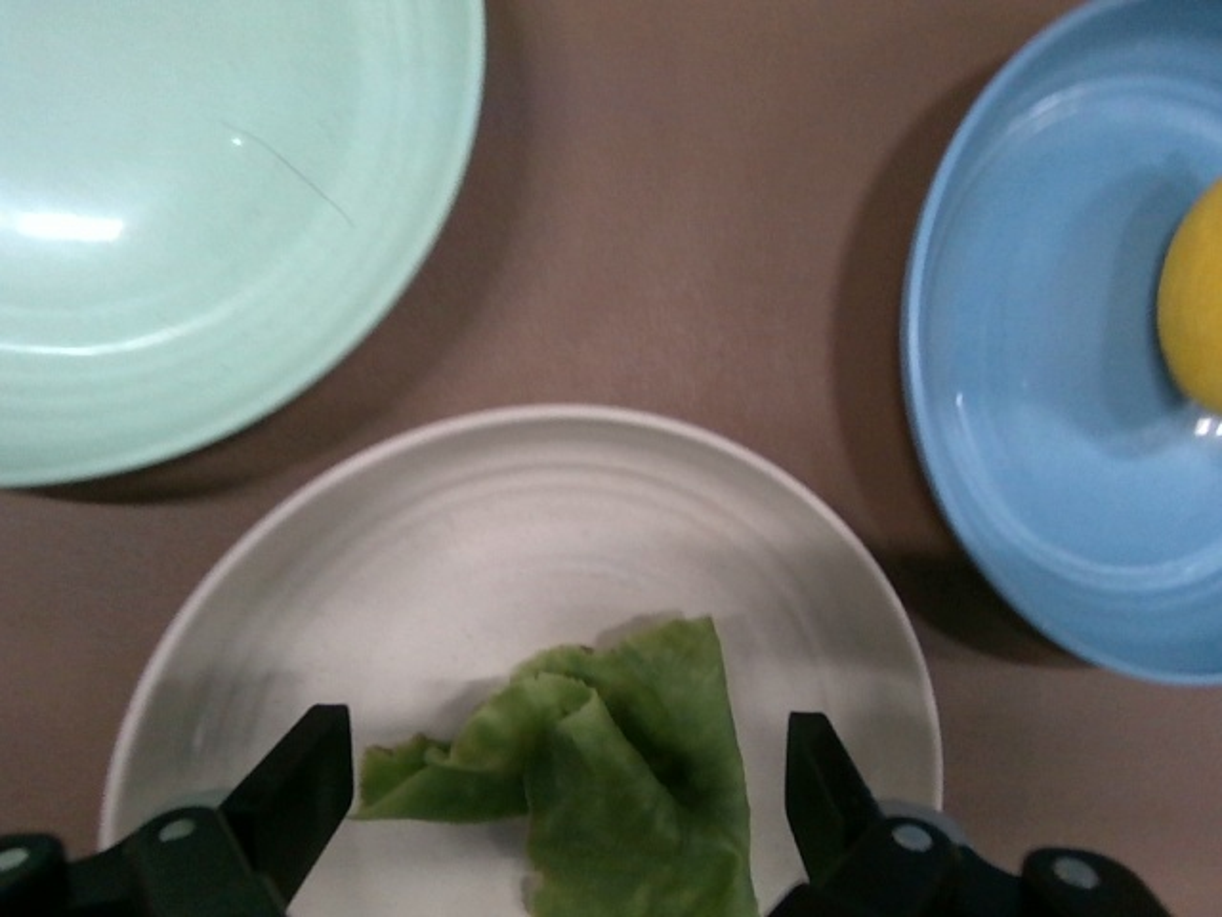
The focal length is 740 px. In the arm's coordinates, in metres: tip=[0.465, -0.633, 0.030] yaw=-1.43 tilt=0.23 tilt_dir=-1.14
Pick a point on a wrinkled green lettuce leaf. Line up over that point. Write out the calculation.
Wrinkled green lettuce leaf: at (611, 776)
Where the gripper would land: (566, 737)
Gap right in the image ≈ 0.010 m
Gap up in the image ≈ -0.009 m
Image right, in the arm's axes = (cos(yaw), sin(yaw)) = (cos(-1.43), sin(-1.43)) = (0.140, -0.990)
Image up, in the arm's axes = (-sin(yaw), cos(yaw)) = (0.990, 0.140)
Move = gap right · image right + gap up · image up = 0.010 · (0.140, -0.990) + (-0.009) · (0.990, 0.140) = (-0.008, -0.011) m
Goal = tip + move = (0.465, -0.633) + (-0.008, -0.011) = (0.457, -0.644) m
Length of the move = √((-0.008)² + (-0.011)²) = 0.014 m
Already lined up (within 0.02 m)? 0.014 < 0.02, so yes
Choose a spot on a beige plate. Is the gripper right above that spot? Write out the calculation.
Beige plate: at (516, 518)
Where the gripper would land: (566, 737)
Gap right in the image ≈ -0.009 m
Gap up in the image ≈ 0.049 m
Image right, in the arm's axes = (cos(yaw), sin(yaw)) = (cos(-1.43), sin(-1.43)) = (0.140, -0.990)
Image up, in the arm's axes = (-sin(yaw), cos(yaw)) = (0.990, 0.140)
Move = gap right · image right + gap up · image up = -0.009 · (0.140, -0.990) + 0.049 · (0.990, 0.140) = (0.047, 0.016) m
Goal = tip + move = (0.465, -0.633) + (0.047, 0.016) = (0.512, -0.617) m
Length of the move = √(0.047² + 0.016²) = 0.050 m
Lined up (within 0.02 m)? 0.050 ≥ 0.02, so no
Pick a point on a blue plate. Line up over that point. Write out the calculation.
Blue plate: at (1032, 383)
Where the gripper would land: (566, 737)
Gap right in the image ≈ 0.145 m
Gap up in the image ≈ 0.083 m
Image right, in the arm's axes = (cos(yaw), sin(yaw)) = (cos(-1.43), sin(-1.43)) = (0.140, -0.990)
Image up, in the arm's axes = (-sin(yaw), cos(yaw)) = (0.990, 0.140)
Move = gap right · image right + gap up · image up = 0.145 · (0.140, -0.990) + 0.083 · (0.990, 0.140) = (0.102, -0.132) m
Goal = tip + move = (0.465, -0.633) + (0.102, -0.132) = (0.567, -0.765) m
Length of the move = √(0.102² + (-0.132)²) = 0.167 m
Already lined up (within 0.02 m)? 0.167 ≥ 0.02, so no
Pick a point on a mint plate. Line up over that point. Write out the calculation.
Mint plate: at (210, 211)
Where the gripper would land: (566, 737)
Gap right in the image ≈ -0.078 m
Gap up in the image ≈ 0.123 m
Image right, in the arm's axes = (cos(yaw), sin(yaw)) = (cos(-1.43), sin(-1.43)) = (0.140, -0.990)
Image up, in the arm's axes = (-sin(yaw), cos(yaw)) = (0.990, 0.140)
Move = gap right · image right + gap up · image up = -0.078 · (0.140, -0.990) + 0.123 · (0.990, 0.140) = (0.111, 0.094) m
Goal = tip + move = (0.465, -0.633) + (0.111, 0.094) = (0.576, -0.539) m
Length of the move = √(0.111² + 0.094²) = 0.145 m
Already lined up (within 0.02 m)? 0.145 ≥ 0.02, so no
